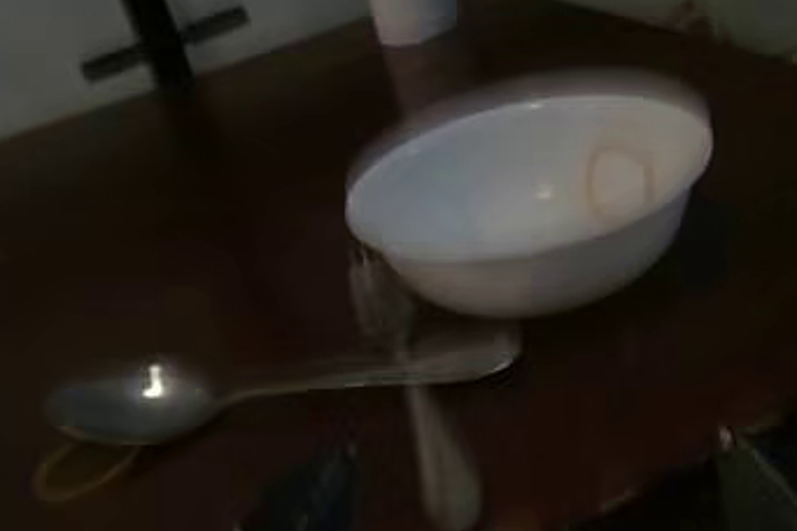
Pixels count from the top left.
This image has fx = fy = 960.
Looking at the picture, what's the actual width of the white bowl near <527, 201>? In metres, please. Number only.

0.130

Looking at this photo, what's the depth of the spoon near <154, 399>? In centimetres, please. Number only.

36.7

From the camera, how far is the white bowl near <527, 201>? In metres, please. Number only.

0.408

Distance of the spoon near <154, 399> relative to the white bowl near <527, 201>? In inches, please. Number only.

6.8

